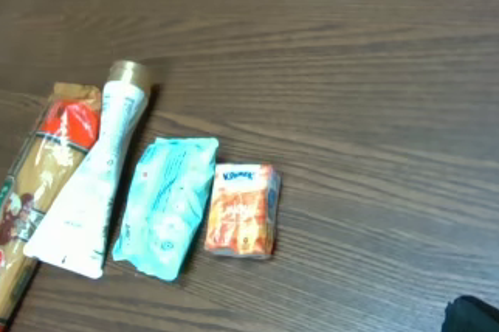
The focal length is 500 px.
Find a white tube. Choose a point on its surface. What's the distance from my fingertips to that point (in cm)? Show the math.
Where the fingertips would meet: at (203, 318), depth ≈ 9.5 cm
White tube: at (65, 244), depth ≈ 46.6 cm
Forward = object depth - fingertip depth = 46.6 - 9.5 = 37.1 cm
Right of the fingertips ≈ -12.9 cm
Down from the fingertips ≈ 6.7 cm
Straight-line distance = √(forward² + right² + down²) = √(37.1² + (-12.9)² + 6.7²) = 39.8 cm
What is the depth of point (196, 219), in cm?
43.4
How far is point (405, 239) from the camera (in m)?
0.372
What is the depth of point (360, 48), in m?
0.462
